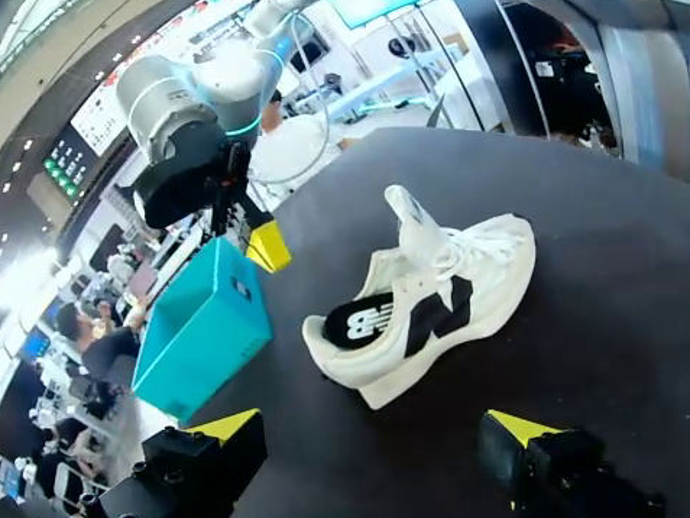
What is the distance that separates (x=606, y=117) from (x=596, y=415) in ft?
6.816

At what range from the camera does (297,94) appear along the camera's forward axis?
5522 millimetres

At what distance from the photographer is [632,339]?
18.7 cm

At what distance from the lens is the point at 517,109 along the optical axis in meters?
1.713

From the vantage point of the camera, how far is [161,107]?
0.261 metres

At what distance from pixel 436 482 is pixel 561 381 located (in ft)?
0.502

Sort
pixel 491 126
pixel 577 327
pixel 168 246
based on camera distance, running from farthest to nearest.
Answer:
pixel 168 246
pixel 491 126
pixel 577 327

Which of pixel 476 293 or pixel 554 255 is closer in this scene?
pixel 476 293

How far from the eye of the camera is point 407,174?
678mm

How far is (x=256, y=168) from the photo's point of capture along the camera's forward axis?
5.083ft

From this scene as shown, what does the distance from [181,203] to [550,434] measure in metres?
0.314

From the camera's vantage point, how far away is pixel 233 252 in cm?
74.7

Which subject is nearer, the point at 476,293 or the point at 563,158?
the point at 476,293

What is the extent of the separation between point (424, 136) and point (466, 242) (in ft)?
1.993

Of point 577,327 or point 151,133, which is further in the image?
point 151,133

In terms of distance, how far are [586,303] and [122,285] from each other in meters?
6.949

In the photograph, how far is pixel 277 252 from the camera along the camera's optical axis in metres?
0.266

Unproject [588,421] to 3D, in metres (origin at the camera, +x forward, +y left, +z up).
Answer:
(0.171, -0.207, -0.133)

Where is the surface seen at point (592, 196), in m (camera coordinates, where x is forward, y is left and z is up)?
(0.327, -0.347, 0.105)

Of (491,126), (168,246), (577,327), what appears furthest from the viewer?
(168,246)

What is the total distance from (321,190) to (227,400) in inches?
25.91

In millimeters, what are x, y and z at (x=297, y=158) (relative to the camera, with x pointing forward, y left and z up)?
(1520, 252, 523)

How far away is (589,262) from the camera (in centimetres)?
27.2
